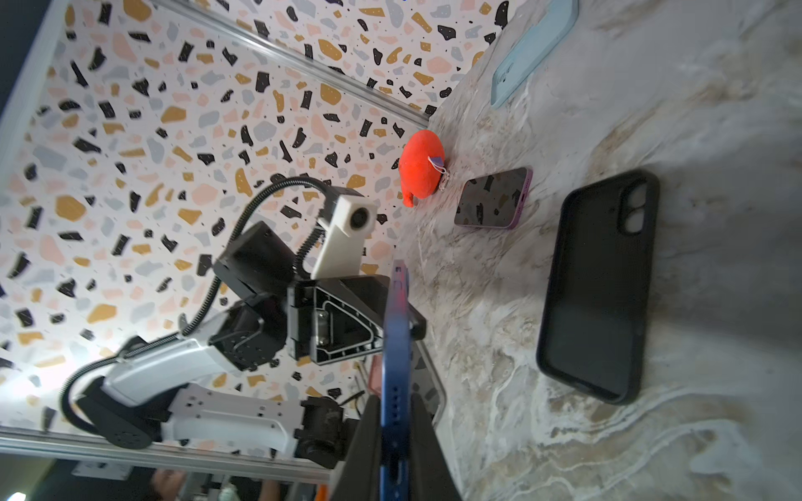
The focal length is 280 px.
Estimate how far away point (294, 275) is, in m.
0.309
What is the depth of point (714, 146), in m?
0.169
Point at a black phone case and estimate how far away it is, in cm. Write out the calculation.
Pixel: (600, 277)
Edges: (586, 393), (606, 179)
Apparent size = √((606 - 586)² + (393 - 179)²) = 215 px
Real size ≈ 15.5 cm
Depth = focal length · real size / apparent size = 280 · 15.5 / 215 = 20.2 cm
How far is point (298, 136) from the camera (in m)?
0.819
